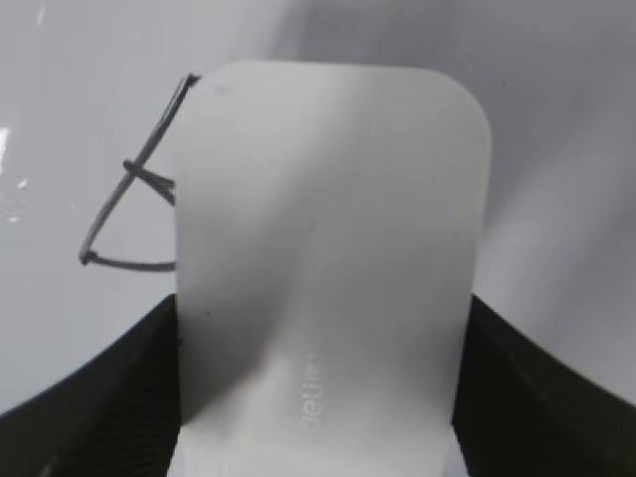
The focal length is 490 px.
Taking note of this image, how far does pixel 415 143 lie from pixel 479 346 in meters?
0.04

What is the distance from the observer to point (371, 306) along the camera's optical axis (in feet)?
0.33

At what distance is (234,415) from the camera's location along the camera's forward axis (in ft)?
0.36

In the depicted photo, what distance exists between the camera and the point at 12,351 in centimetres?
19.1

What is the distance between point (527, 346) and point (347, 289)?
0.117ft

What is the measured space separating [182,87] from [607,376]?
177 millimetres

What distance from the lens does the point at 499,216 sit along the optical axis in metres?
0.16

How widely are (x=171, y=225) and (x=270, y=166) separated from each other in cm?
8.9

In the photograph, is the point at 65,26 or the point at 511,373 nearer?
the point at 511,373

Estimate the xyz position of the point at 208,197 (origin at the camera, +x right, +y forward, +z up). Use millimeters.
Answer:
(-23, 99, 5)

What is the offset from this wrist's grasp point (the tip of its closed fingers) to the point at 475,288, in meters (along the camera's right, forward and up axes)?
(0.055, 0.049, 0.002)

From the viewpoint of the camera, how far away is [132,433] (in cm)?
7.9

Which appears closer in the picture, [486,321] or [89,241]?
[486,321]

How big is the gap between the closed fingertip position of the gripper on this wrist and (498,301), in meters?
0.08

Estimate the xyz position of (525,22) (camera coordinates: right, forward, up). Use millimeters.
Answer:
(62, 148, 60)

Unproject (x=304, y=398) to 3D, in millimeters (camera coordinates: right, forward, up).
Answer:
(-3, 108, -39)

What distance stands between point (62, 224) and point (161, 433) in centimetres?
11.1

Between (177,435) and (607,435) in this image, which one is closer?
(607,435)

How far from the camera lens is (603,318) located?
0.17 m

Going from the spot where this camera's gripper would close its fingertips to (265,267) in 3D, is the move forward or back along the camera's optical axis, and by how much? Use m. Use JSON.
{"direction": "back", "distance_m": 0.020}

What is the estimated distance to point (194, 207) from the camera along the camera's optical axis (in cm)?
9.9

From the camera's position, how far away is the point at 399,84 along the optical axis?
9.2 cm

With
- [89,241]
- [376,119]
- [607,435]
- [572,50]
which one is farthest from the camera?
[89,241]

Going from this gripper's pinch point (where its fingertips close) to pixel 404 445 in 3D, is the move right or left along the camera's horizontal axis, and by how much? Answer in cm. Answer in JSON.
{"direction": "right", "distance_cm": 2.0}

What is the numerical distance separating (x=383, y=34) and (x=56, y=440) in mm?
135

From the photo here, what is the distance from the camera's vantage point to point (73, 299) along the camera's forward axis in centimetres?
18.3

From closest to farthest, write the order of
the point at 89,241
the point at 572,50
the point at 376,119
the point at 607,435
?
the point at 607,435
the point at 376,119
the point at 572,50
the point at 89,241
